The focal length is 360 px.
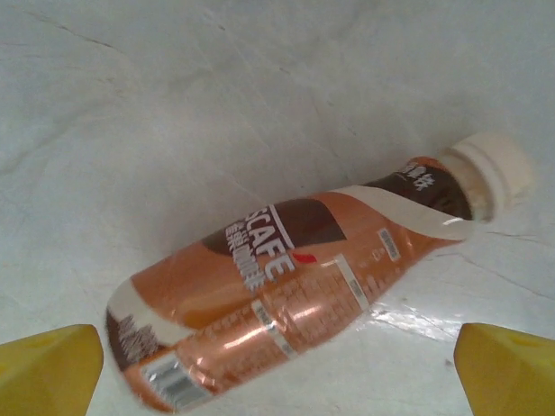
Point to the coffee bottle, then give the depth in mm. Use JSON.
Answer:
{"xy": [289, 281], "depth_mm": 116}

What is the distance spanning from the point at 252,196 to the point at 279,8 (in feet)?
0.268

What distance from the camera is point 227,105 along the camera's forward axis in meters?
0.159

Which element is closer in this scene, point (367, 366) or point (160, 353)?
point (160, 353)

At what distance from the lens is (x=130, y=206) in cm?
17.3

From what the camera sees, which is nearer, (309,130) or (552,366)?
(552,366)

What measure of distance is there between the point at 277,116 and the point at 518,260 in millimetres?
129

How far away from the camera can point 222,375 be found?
0.118m

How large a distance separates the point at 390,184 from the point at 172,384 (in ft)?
0.340

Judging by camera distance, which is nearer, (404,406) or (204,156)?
(204,156)

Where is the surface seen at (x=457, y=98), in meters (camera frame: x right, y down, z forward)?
(0.076, -0.047, 0.150)

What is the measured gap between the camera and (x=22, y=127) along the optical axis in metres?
0.168

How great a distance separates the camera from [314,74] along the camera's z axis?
15.3 cm

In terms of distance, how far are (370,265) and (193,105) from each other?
0.104m

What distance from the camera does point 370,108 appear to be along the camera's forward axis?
15.4 cm

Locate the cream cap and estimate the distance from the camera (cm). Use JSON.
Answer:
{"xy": [488, 168], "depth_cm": 13.0}

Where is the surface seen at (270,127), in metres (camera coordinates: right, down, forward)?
(-0.003, -0.036, 0.159)

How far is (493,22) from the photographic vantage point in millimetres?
142

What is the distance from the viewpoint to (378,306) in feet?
0.569
